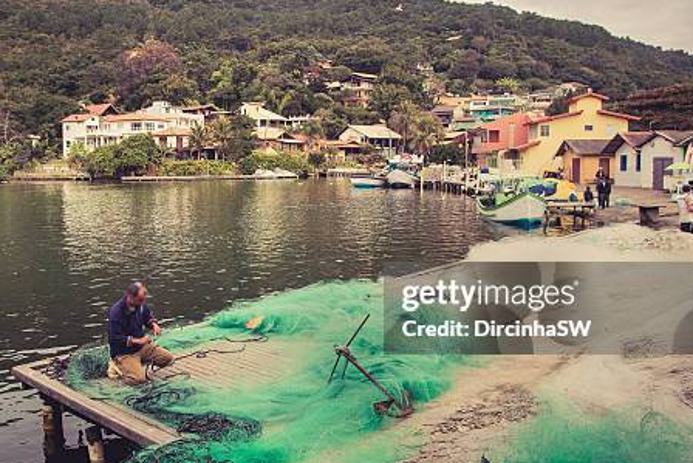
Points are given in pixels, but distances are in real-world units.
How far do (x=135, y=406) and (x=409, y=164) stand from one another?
69.1 meters

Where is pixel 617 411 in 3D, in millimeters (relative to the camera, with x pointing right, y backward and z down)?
(2744, -6919, 1816)

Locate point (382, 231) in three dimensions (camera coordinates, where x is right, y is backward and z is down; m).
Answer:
(1.86, -34.01, -0.01)

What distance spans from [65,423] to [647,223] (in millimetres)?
20801

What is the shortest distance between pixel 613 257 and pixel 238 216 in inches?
1113

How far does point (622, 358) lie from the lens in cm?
884

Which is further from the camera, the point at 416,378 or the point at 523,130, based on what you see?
the point at 523,130

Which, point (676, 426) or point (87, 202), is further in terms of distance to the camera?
point (87, 202)

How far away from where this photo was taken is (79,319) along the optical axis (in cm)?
1665

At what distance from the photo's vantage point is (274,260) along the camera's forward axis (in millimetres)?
25451

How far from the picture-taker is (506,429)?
7.13 m

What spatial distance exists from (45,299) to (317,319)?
11.2 metres

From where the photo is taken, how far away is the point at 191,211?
4354 cm

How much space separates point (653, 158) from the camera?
4090 centimetres

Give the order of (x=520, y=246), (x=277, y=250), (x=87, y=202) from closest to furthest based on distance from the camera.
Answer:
(x=520, y=246), (x=277, y=250), (x=87, y=202)

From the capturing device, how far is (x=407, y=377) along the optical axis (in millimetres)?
8411

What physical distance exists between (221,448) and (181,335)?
15.9ft

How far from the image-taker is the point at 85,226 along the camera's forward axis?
35.2 meters

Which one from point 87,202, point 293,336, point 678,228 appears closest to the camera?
point 293,336

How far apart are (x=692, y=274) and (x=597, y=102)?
43.6 meters

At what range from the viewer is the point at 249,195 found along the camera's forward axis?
56134 mm

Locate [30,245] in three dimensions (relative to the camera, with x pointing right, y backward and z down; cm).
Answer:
(-1458, -2905, 66)

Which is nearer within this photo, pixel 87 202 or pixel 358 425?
pixel 358 425
